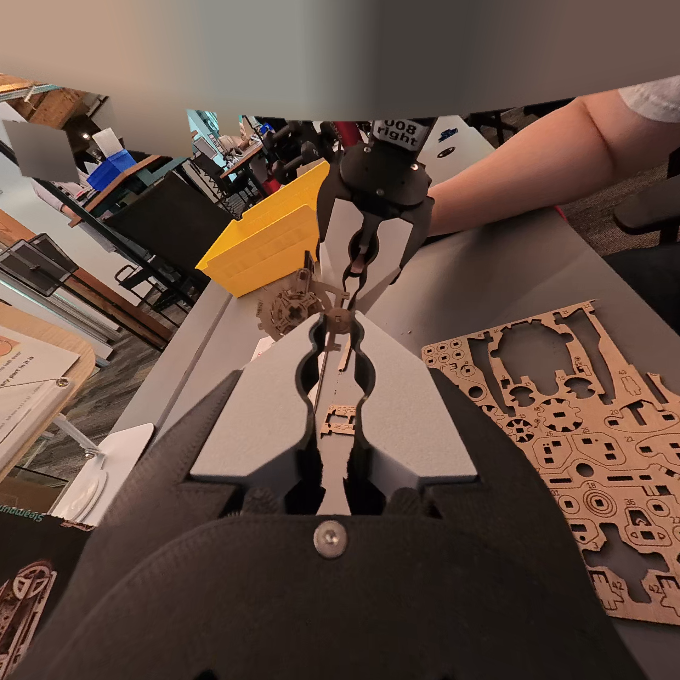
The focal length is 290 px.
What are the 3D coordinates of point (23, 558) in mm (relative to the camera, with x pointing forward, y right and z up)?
(258, -285, -197)

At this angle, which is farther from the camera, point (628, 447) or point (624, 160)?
point (624, 160)

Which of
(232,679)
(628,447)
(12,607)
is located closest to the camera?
(232,679)

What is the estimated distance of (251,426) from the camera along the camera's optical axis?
7.6cm

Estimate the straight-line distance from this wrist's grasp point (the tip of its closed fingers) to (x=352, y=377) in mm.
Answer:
162

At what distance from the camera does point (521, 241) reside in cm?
30.4

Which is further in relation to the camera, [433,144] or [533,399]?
[433,144]

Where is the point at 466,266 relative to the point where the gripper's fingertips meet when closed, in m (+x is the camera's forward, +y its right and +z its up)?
(0.170, 0.144, 0.068)

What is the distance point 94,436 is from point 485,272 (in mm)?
3178

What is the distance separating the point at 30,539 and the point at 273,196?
25.85 inches

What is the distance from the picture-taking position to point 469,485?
62 millimetres

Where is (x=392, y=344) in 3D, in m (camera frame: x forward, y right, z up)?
(0.107, 0.020, -0.002)

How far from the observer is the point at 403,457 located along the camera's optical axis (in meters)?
0.07

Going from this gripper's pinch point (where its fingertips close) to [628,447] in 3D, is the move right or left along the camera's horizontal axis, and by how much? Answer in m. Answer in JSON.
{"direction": "right", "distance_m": 0.161}

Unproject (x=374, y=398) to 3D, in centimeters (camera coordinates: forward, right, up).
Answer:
(8.4, 1.0, -1.7)

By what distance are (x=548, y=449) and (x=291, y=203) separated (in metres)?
0.66

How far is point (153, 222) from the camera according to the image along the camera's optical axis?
0.98 m

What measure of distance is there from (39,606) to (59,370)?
0.25 meters

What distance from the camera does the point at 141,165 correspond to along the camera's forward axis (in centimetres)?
196.7

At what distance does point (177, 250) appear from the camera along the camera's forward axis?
985 mm

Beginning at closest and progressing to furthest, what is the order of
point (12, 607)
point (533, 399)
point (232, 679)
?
point (232, 679), point (533, 399), point (12, 607)

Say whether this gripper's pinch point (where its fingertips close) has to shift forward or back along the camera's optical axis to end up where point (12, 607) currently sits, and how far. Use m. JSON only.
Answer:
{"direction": "forward", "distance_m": 0.093}

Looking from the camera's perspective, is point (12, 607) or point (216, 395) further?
point (12, 607)

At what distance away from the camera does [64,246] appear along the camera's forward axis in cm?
399.4

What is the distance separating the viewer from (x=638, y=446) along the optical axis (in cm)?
15.7

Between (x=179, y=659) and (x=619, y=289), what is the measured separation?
308 millimetres

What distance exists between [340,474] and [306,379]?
0.17 m
